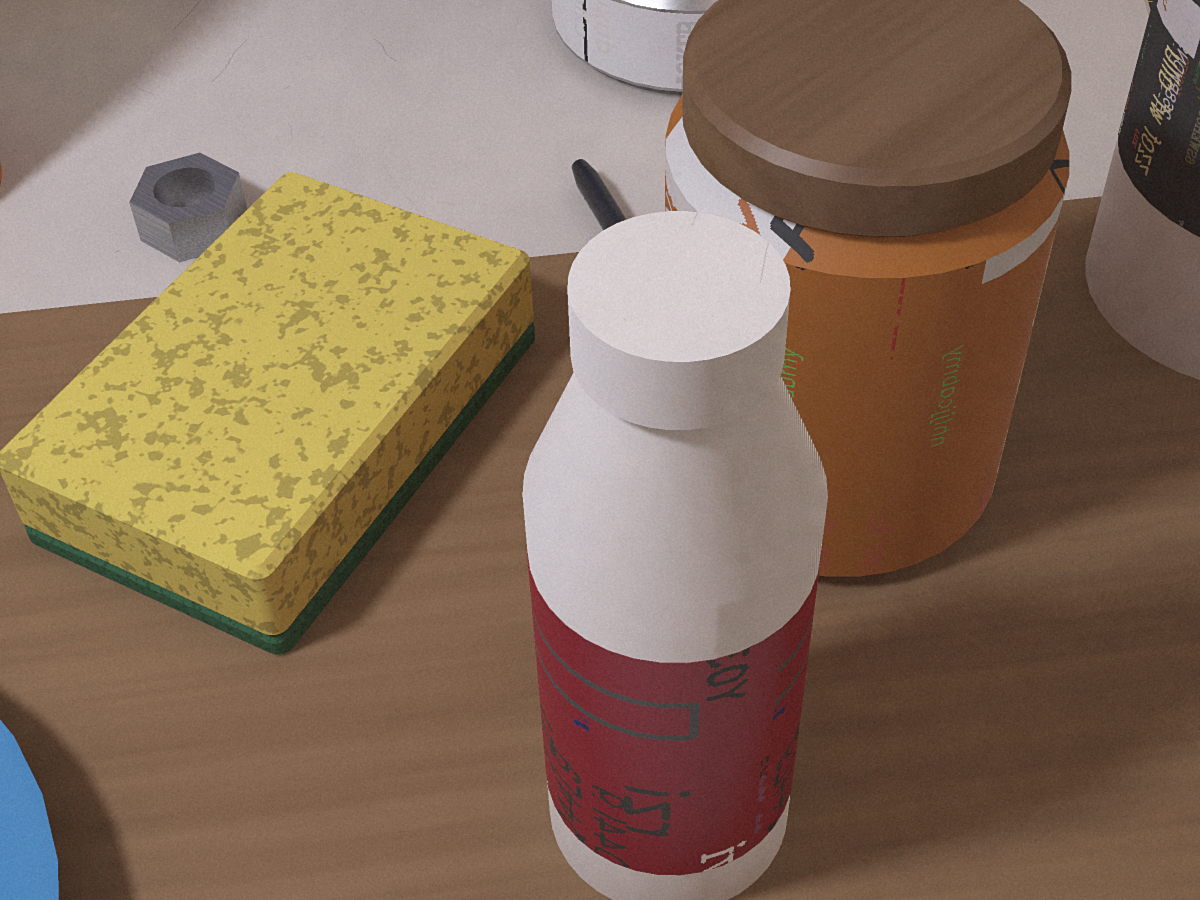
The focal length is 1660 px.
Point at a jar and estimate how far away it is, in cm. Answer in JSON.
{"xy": [887, 234], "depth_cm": 28.7}
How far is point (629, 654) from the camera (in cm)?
24.9
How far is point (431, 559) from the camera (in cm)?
36.7
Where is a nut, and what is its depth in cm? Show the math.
Position in the image: (186, 204)
Opposite edges: (135, 221), (243, 192)
Size in pixels = √((243 − 135)² + (221 − 192)²) = 112 px
Real size ≈ 2.9 cm
Depth = focal length × real size / size in pixels = 1660 × 2.9 / 112 = 43.0 cm
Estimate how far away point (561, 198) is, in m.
0.453
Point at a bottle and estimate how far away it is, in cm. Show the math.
Position in the image: (673, 562)
Opposite edges: (527, 555), (820, 555)
Size in pixels = 820 − 527 = 293 px
Real size ≈ 4.4 cm
Depth = focal length × real size / size in pixels = 1660 × 4.4 / 293 = 24.9 cm
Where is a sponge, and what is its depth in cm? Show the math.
Position in the image: (274, 408)
Opposite edges: (119, 583), (411, 212)
Size in pixels = √((411 − 119)² + (583 − 212)²) = 472 px
Real size ≈ 11.2 cm
Depth = focal length × real size / size in pixels = 1660 × 11.2 / 472 = 39.4 cm
